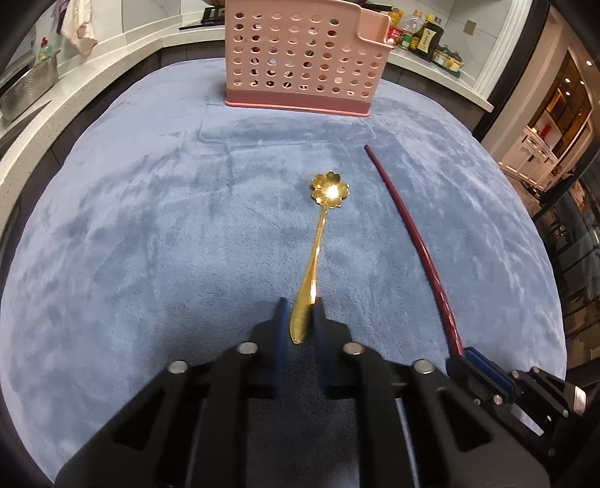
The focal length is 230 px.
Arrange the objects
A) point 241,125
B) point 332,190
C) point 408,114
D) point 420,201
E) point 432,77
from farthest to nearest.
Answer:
point 432,77
point 408,114
point 241,125
point 420,201
point 332,190

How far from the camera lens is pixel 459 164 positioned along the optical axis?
23.1 cm

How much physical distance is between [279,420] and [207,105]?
30.7cm

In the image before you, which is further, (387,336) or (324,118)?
(324,118)

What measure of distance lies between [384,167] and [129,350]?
0.789ft

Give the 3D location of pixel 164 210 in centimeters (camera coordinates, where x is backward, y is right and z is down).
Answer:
(-14.1, -9.5, -2.3)

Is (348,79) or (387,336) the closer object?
(387,336)

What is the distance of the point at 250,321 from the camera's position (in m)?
0.12

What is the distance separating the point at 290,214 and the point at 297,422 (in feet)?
0.42

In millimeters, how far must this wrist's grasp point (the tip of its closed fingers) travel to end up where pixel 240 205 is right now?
77

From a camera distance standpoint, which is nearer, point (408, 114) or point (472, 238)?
point (472, 238)

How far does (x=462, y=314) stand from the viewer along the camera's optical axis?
13.6cm

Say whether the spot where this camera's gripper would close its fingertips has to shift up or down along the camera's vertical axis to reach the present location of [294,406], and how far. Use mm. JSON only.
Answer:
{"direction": "down", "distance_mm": 49}

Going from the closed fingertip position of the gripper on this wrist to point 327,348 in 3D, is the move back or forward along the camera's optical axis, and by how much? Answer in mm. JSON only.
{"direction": "back", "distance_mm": 47}

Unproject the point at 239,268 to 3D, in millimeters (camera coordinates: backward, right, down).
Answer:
(-131, -35, 14)

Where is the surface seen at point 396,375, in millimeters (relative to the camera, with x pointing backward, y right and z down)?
(-68, 34, 47)

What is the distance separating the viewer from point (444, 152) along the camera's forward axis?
237mm

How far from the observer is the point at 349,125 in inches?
9.13

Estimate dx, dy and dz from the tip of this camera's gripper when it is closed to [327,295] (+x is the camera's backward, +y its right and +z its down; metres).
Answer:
(-0.001, 0.016, -0.005)

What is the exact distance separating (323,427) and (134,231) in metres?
0.17

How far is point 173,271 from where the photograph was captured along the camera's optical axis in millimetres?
122

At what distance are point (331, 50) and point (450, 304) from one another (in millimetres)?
260

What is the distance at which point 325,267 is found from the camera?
141 mm

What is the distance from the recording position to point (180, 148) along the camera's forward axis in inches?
6.94

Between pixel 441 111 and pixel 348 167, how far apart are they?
383 millimetres

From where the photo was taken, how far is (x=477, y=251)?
166mm

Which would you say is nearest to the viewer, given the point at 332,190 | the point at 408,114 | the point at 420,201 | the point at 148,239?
the point at 148,239
